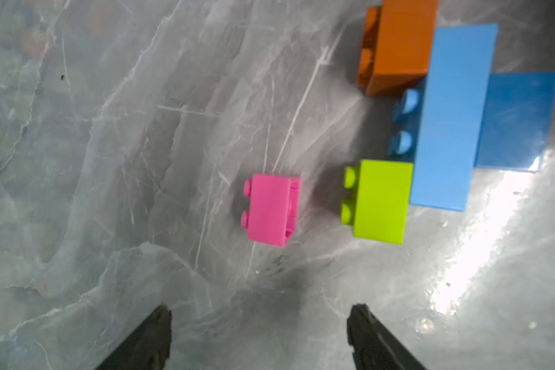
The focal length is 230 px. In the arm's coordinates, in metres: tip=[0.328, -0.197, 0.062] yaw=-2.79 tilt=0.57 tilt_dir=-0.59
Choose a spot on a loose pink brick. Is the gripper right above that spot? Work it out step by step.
Loose pink brick: pixel (272, 208)
Going straight down, the gripper lands at: (293, 271)
Error right in the picture: about -0.003 m
Error up in the picture: about 0.039 m
Picture right, in the arm's axes = (cos(yaw), sin(yaw)) = (cos(-2.79), sin(-2.79)) = (-0.939, -0.344)
Picture up, in the arm's axes = (-sin(yaw), cos(yaw)) = (0.344, -0.939)
Move = error right * picture right + error up * picture up = -0.003 * (-0.939, -0.344) + 0.039 * (0.344, -0.939) = (0.016, -0.036) m
Target = tip + move = (0.328, -0.197) + (0.016, -0.036) = (0.344, -0.233) m
Distance to move = sqrt(0.016^2 + (-0.036)^2) = 0.039 m
Lined up (within 0.02 m)? 0.039 >= 0.02, so no
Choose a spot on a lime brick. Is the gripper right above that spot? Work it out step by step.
Lime brick: pixel (379, 201)
Going straight down, the gripper lands at: (293, 271)
Error right in the picture: about 0.045 m
Error up in the picture: about 0.043 m
Picture right, in the arm's axes = (cos(yaw), sin(yaw)) = (cos(-2.79), sin(-2.79)) = (-0.939, -0.344)
Picture up, in the arm's axes = (-sin(yaw), cos(yaw)) = (0.344, -0.939)
Move = error right * picture right + error up * picture up = 0.045 * (-0.939, -0.344) + 0.043 * (0.344, -0.939) = (-0.027, -0.056) m
Target = tip + move = (0.328, -0.197) + (-0.027, -0.056) = (0.301, -0.253) m
Distance to move = sqrt((-0.027)^2 + (-0.056)^2) = 0.062 m
Lined up (within 0.02 m)? 0.062 >= 0.02, so no
